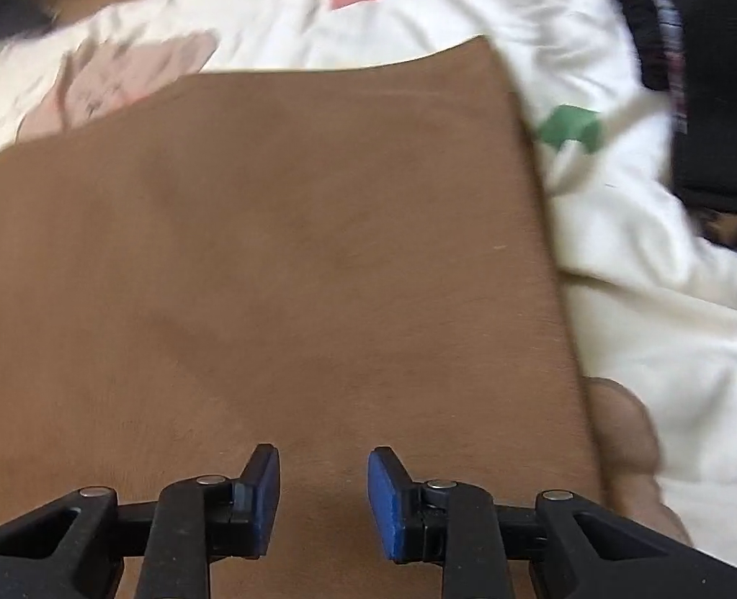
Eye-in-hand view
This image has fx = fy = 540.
Kindly provide the distance between point [725, 188] and point [659, 356]. [m]
Answer:
0.094 metres.
Depth to point [111, 157], please. [m]
Answer:
0.317 metres.
Report the depth value at point [153, 42]. [m]
Answer:
0.418 metres.
Would you say point [423, 128] is behind point [507, 278], depth-wise, from the camera's view?
Answer:
Yes.
From where this photo was taken, how far away is point [659, 356]? [m]
Answer:
0.197 metres.
